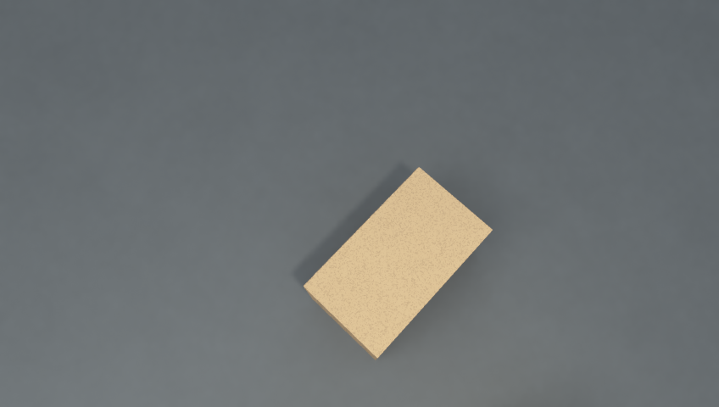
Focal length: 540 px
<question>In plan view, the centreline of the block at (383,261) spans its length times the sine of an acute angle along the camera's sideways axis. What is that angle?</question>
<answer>about 45°</answer>
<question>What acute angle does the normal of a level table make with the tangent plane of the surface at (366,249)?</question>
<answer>about 90°</answer>
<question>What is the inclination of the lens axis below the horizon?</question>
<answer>about 73°</answer>
